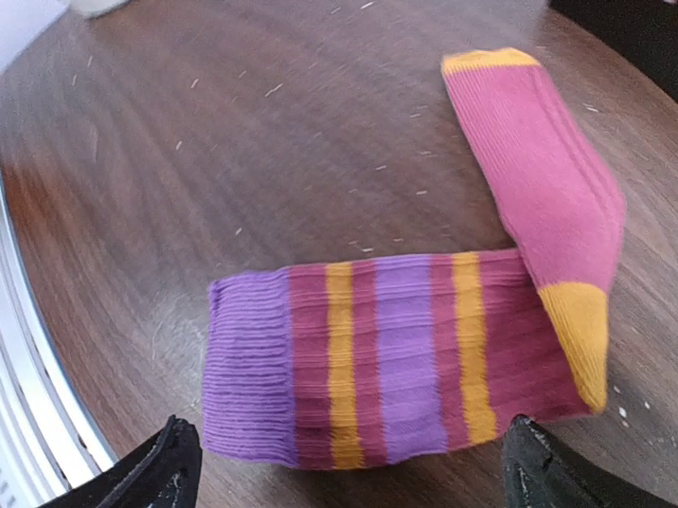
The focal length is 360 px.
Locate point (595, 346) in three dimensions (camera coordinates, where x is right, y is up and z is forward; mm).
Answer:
(84, -32, 97)

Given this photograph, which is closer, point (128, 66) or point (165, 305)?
point (165, 305)

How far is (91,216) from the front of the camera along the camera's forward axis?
17.3cm

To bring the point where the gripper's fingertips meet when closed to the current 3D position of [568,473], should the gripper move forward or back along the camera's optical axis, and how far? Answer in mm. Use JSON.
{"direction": "back", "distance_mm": 35}

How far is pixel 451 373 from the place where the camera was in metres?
0.125

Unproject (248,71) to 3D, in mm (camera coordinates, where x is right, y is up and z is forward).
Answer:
(-58, 109, 194)

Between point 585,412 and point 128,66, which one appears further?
point 128,66

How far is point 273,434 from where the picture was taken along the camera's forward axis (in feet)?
0.409

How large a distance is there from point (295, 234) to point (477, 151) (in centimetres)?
9.1

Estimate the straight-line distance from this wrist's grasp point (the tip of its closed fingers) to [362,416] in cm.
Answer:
3.4

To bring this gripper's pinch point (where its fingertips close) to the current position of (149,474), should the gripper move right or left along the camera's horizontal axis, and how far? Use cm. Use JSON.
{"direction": "left", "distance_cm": 4.7}

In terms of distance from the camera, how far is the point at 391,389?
0.418ft

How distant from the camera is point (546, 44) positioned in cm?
18.5

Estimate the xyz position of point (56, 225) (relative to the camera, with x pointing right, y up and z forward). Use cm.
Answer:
(-18.0, 1.6, 17.5)

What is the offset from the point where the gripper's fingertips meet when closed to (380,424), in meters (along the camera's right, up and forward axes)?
(0.012, -0.010, 0.031)

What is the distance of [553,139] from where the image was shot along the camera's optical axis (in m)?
0.145

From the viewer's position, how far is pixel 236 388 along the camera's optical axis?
0.129m

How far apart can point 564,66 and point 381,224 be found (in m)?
0.165

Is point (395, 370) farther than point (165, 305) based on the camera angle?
No

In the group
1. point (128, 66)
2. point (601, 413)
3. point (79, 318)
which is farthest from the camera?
point (128, 66)

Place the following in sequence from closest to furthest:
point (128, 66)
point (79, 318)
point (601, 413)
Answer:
point (601, 413), point (79, 318), point (128, 66)

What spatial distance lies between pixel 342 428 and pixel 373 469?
2.4cm

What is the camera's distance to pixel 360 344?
0.135m

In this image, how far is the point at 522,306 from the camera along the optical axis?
128mm

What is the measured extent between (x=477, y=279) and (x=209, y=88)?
0.602ft

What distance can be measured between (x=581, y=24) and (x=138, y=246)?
1.074ft

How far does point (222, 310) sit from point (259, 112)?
0.108 metres
